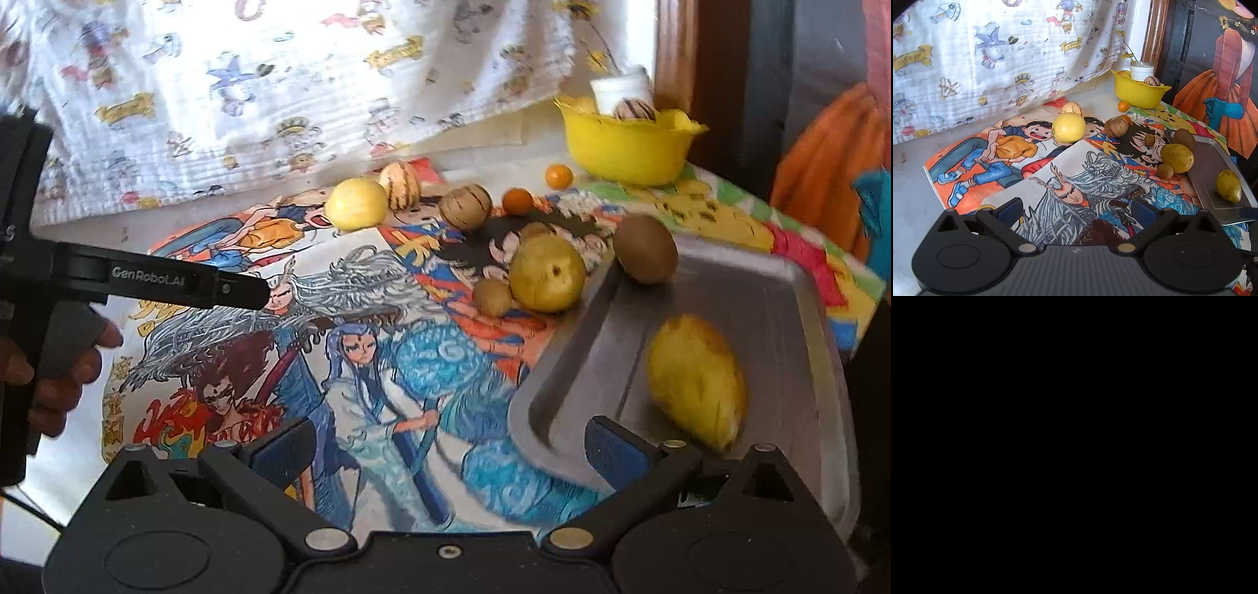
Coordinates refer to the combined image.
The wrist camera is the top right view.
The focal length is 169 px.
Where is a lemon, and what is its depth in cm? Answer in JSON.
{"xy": [1068, 127], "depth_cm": 27.8}
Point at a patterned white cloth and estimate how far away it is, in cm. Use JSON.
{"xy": [994, 56], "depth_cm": 19.6}
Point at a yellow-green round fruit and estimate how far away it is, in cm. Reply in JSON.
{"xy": [1177, 158], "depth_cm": 25.1}
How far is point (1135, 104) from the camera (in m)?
0.513
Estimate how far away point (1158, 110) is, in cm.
56.2
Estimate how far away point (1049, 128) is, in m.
0.342
